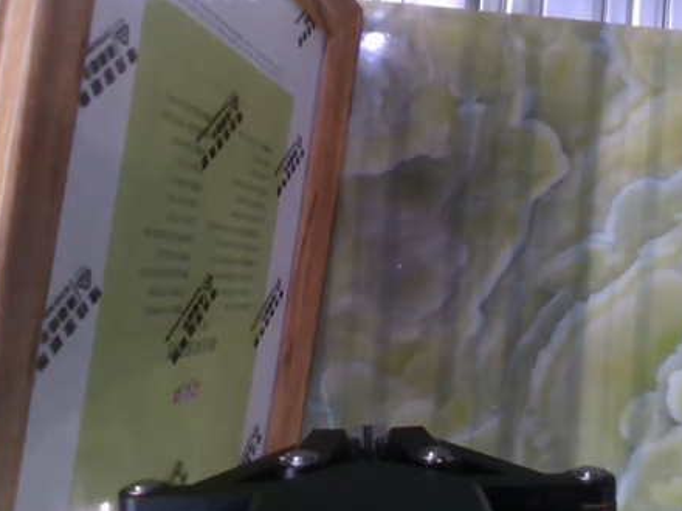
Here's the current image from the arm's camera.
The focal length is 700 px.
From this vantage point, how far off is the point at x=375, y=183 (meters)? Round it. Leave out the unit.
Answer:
0.43
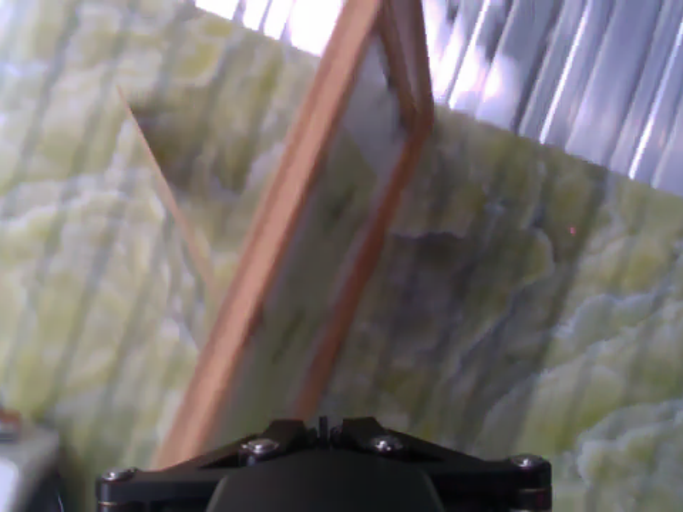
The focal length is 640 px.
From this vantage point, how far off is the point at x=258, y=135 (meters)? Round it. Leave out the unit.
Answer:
0.51
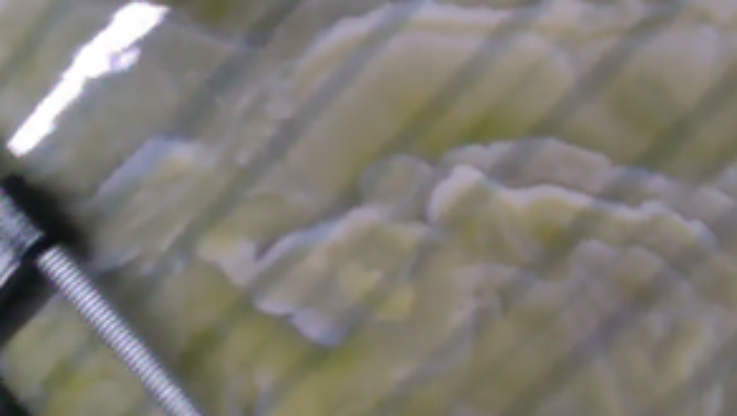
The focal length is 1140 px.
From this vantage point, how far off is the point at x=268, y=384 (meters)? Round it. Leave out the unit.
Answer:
0.52
